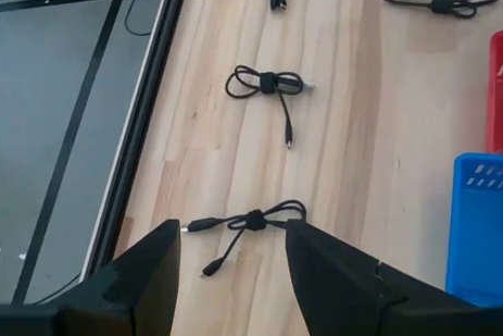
How far am I from the tied knot @ (x=255, y=216), measured at the fingertips in cm?

26.3

Along the line the hand is pointing, how far ahead of the fingertips does the blue basket @ (x=499, y=226) lie in cm?

16.8

can u tell if the blue basket @ (x=499, y=226) is left or right of gripper

right

